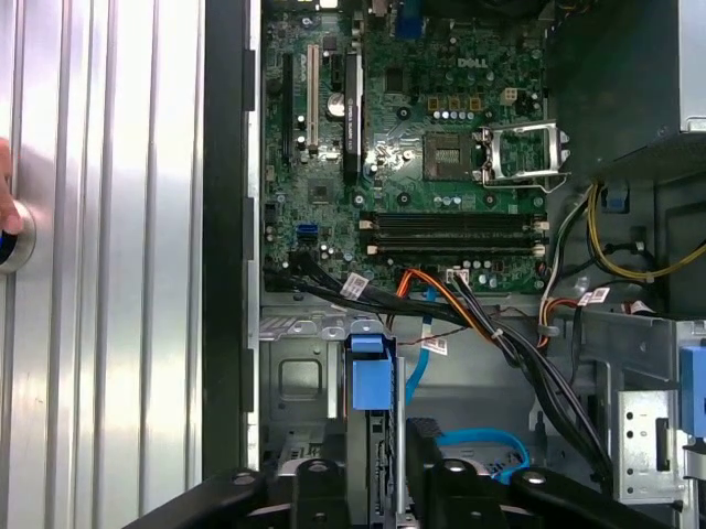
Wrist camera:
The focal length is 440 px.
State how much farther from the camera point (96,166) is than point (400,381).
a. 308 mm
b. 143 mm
b.

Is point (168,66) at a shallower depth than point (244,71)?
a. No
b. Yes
a.

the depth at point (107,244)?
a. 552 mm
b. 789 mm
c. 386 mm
c.

